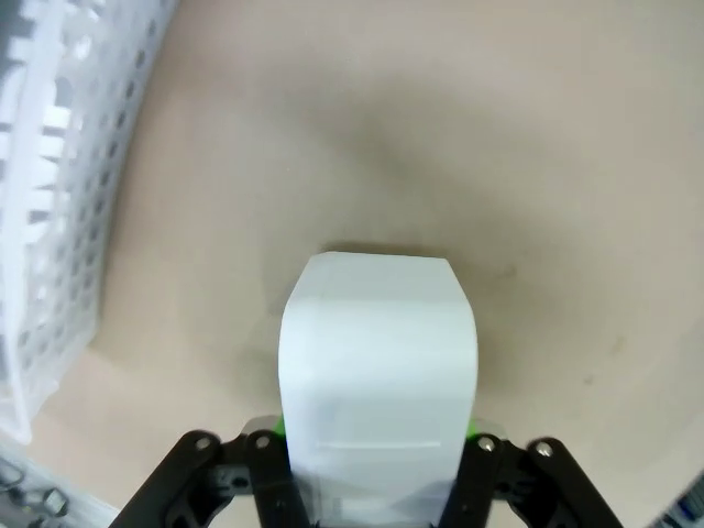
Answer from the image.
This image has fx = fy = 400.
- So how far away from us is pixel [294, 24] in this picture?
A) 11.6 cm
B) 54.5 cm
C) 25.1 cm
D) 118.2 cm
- A)
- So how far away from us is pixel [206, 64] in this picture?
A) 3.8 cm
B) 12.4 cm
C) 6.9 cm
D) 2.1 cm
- B)
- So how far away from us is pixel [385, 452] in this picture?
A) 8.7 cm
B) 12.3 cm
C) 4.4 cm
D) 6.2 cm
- A)
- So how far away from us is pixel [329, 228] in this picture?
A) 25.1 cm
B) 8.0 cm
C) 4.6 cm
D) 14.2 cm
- D)
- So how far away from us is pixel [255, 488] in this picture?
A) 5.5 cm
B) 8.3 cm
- B)
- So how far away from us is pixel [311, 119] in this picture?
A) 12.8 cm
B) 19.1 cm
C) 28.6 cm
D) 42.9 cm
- A)
